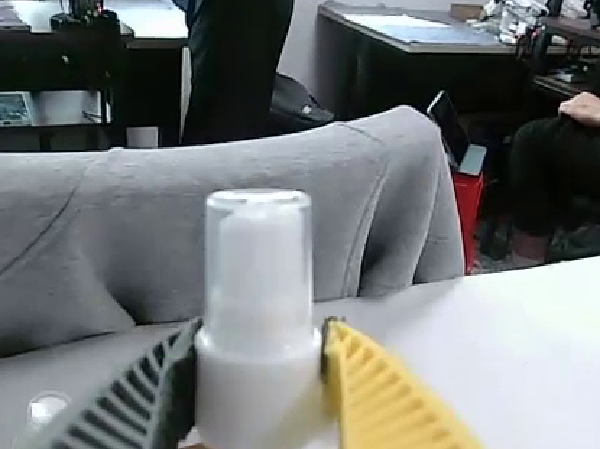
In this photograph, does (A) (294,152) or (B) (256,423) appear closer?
(B) (256,423)

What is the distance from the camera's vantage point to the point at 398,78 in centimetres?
232.6

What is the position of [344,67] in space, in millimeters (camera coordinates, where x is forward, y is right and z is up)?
(2767, 191, 672)

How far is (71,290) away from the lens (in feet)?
1.556

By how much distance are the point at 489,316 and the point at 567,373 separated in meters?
0.082

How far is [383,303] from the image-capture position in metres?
0.607

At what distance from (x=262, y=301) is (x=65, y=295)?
39.9cm

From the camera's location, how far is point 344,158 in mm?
481

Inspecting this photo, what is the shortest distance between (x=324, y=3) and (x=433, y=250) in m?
2.227

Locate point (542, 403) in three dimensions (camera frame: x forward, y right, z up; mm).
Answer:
(506, 182, -135)

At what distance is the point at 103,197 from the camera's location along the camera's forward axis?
408mm

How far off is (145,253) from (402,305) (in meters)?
0.252

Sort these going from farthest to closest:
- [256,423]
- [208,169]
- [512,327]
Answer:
[512,327] → [208,169] → [256,423]

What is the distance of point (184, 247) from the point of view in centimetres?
46.6

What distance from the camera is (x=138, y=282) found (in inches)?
19.22

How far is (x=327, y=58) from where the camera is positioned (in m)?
2.741

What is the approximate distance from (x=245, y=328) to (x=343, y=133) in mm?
381

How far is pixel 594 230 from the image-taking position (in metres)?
1.708

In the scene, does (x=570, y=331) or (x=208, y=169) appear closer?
(x=208, y=169)

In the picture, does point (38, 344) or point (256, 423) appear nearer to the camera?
point (256, 423)

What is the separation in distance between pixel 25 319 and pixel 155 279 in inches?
3.90

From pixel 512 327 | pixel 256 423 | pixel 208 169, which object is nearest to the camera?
pixel 256 423

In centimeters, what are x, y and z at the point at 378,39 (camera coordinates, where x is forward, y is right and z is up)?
(226.1, 27.1, 64.3)
